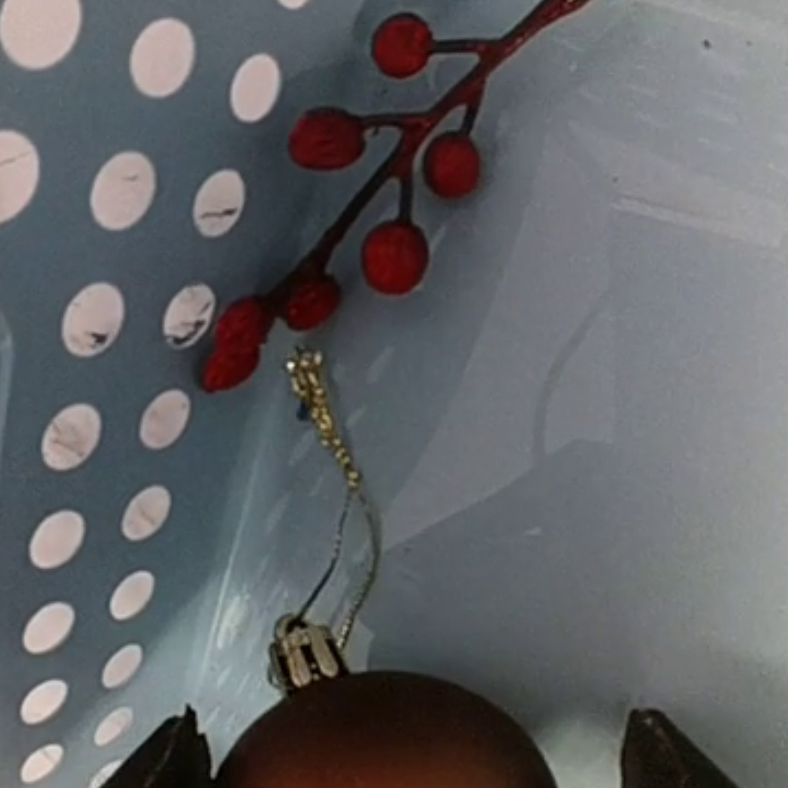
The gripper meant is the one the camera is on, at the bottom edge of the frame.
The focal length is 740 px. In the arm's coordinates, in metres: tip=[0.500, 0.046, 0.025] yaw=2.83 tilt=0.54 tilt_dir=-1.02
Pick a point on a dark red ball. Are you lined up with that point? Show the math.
Dark red ball: pixel (389, 771)
Spot straight below the gripper: (413, 755)
Offset right in the image ≈ 0.003 m
Offset up in the image ≈ 0.007 m, ignoring height (the point only appears below the landing spot because of the viewpoint)
Image right, in the arm's axes = (cos(yaw), sin(yaw)) = (cos(2.83), sin(2.83)) = (-0.952, 0.307)
Image up, in the arm's axes = (-sin(yaw), cos(yaw)) = (-0.307, -0.952)
Move = offset right × image right + offset up × image up = 0.003 × (-0.952, 0.307) + 0.007 × (-0.307, -0.952) = (-0.005, -0.006) m
Target = tip + move = (0.500, 0.046) + (-0.005, -0.006) = (0.495, 0.040) m
Distance to move = √((-0.005)² + (-0.006)²) = 0.008 m
Lined up (within 0.02 m)? 0.008 < 0.02, so yes
